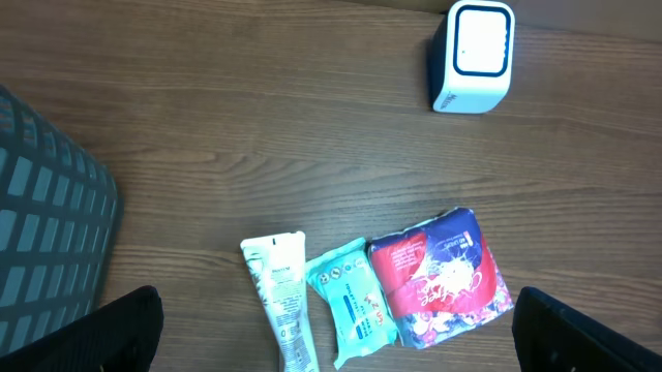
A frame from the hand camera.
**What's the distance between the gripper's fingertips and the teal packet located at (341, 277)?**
My estimate: 12 in.

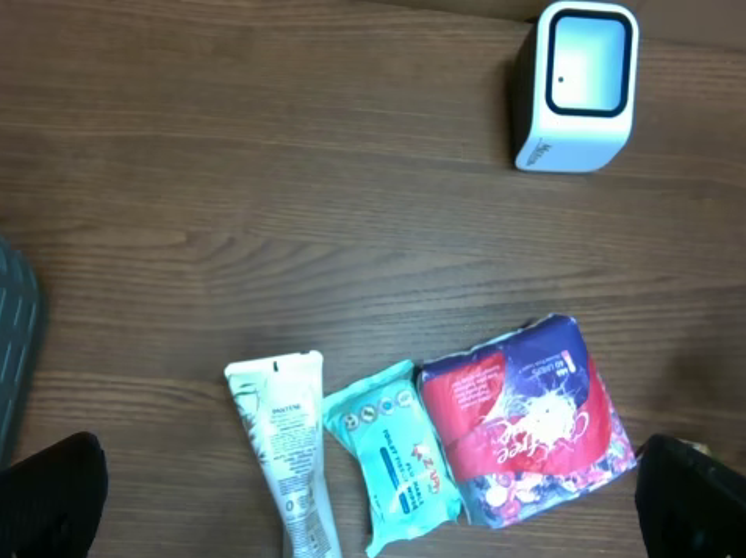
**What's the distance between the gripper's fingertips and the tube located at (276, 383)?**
My estimate: 11 in.

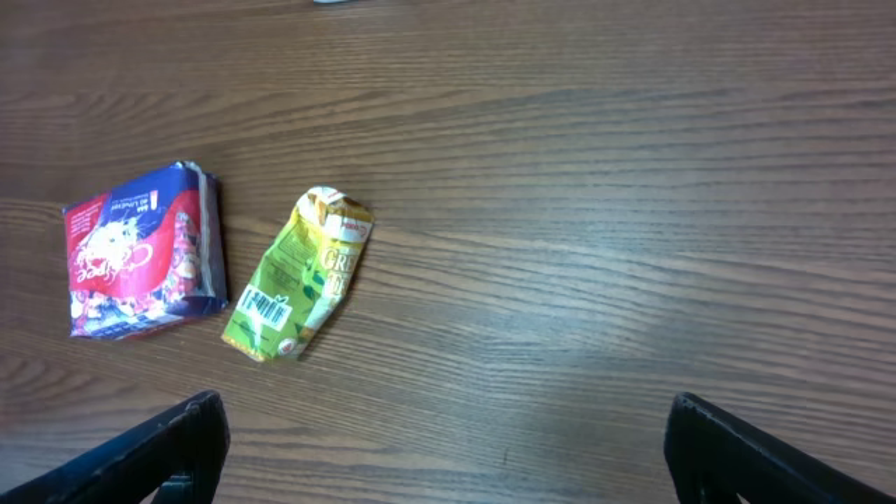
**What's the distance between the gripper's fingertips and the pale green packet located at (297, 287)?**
My estimate: 10 in.

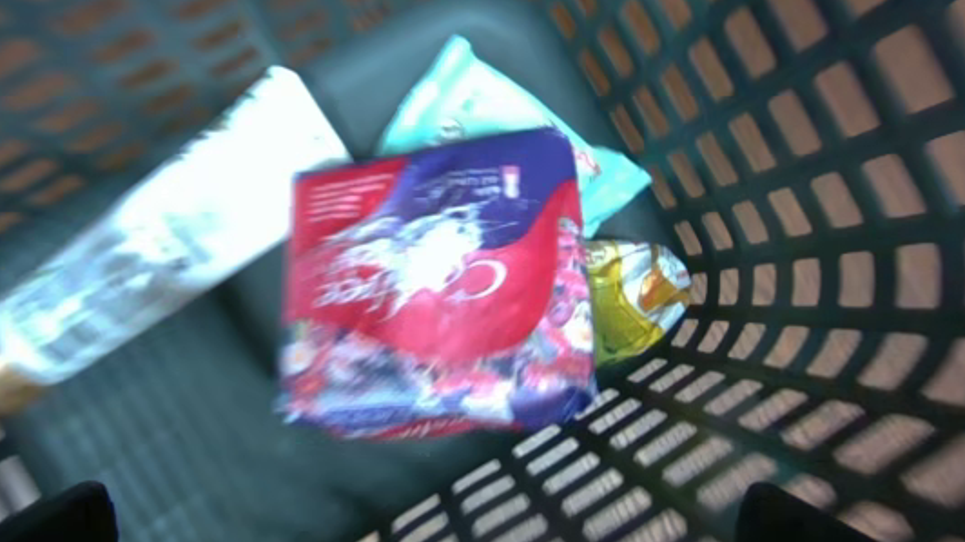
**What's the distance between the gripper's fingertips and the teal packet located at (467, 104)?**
My estimate: 10 in.

